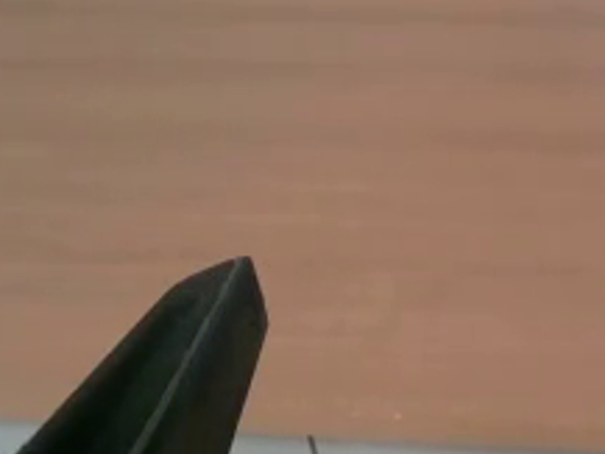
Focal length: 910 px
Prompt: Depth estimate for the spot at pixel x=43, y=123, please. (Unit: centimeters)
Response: 71.9

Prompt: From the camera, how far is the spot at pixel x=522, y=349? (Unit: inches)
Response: 17.3

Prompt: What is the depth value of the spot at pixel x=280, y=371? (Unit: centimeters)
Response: 45.5

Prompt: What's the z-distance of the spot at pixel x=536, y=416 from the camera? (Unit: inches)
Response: 15.8

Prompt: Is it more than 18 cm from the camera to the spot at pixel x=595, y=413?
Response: Yes.

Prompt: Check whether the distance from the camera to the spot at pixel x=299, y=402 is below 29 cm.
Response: No.

